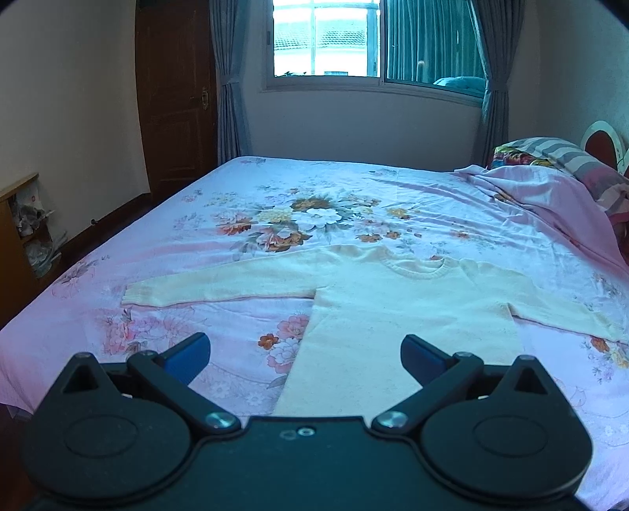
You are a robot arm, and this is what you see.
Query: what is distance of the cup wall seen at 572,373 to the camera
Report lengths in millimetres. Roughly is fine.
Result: not in frame
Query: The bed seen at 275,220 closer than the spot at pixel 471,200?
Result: yes
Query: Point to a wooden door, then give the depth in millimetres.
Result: 177,98, 1974 millimeters
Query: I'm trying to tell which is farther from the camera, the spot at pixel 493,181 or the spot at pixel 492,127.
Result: spot at pixel 492,127
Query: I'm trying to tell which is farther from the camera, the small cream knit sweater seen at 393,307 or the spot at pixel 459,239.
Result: spot at pixel 459,239
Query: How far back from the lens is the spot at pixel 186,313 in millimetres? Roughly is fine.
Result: 483
